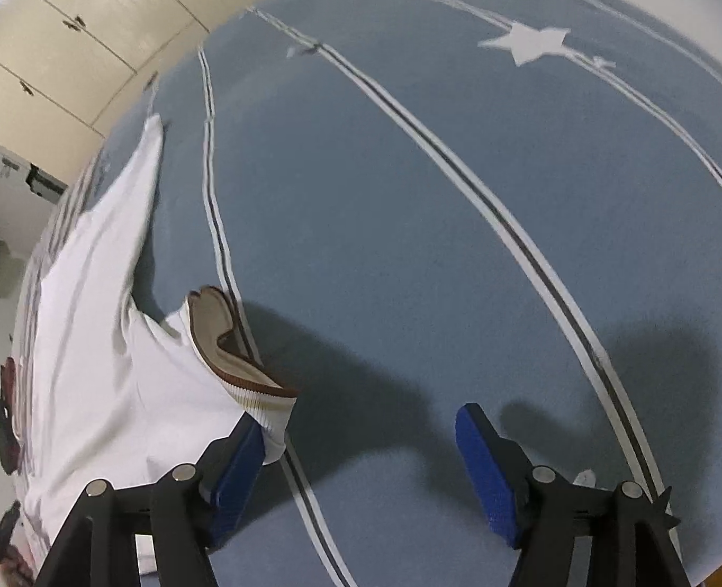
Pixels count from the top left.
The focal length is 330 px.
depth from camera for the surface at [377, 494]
Around 14.8 cm.
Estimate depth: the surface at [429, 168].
Around 20.0 cm.
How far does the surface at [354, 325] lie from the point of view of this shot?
Around 18.4 cm.
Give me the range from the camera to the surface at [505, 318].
Around 15.3 cm.
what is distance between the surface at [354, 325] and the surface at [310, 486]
Around 9.7 cm.
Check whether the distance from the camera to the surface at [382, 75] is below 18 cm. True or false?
False.
